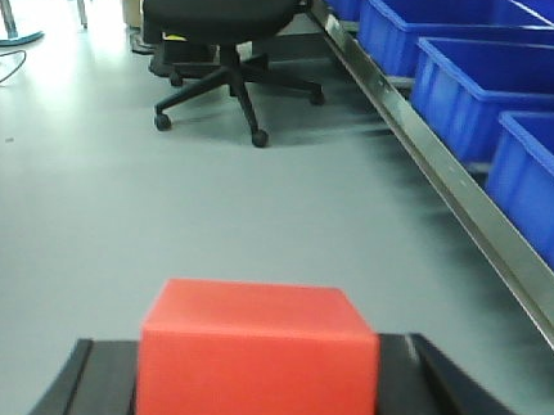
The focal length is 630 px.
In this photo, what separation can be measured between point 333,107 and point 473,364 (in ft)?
4.122

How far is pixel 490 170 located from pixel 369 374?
4.387 feet

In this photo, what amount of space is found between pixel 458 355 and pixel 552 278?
424 millimetres

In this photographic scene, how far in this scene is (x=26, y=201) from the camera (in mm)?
1864

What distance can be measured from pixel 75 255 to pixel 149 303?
0.956 ft

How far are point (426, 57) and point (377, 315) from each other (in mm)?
633

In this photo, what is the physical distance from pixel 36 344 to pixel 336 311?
1.443 meters

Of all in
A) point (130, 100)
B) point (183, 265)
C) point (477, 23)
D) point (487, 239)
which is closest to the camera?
point (487, 239)

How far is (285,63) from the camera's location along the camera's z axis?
2737 millimetres

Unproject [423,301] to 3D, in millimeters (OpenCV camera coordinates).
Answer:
(351, 226, 1554)

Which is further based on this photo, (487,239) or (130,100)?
(130,100)

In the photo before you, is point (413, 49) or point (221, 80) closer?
point (413, 49)

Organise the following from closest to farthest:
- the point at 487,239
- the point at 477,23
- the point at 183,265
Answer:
the point at 487,239
the point at 183,265
the point at 477,23

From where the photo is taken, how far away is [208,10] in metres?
1.943

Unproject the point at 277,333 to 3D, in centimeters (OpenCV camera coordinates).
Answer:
(0.0, 1.8, 8.9)

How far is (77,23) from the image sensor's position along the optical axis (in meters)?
3.144

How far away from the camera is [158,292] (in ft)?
5.091

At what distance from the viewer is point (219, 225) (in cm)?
178.1

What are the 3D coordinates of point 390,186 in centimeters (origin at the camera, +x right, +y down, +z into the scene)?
(34.4, -6.4, 196.6)

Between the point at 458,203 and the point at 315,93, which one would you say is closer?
the point at 458,203

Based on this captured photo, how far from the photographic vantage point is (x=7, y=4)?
9.538 feet

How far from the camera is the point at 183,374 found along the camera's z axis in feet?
0.285

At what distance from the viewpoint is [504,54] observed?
1.591 metres
